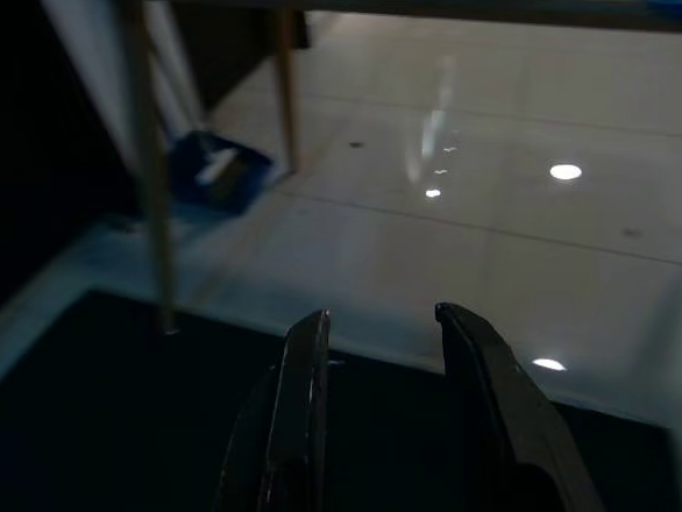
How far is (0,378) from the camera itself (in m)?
0.990

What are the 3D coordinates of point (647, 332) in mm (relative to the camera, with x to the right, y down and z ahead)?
(601, 149, 916)

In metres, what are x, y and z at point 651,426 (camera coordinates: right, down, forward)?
(0.535, 0.294, 0.806)

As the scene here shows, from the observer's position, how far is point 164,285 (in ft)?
3.031

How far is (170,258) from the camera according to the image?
35.36 inches

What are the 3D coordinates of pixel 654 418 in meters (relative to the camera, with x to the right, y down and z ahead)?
(0.546, 0.283, 0.814)

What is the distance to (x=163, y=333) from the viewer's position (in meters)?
1.021

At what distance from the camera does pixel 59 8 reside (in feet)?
3.131

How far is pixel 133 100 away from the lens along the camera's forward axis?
0.707m

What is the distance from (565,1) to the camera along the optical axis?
355mm

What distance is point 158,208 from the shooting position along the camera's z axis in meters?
0.828

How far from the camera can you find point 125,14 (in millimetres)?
625
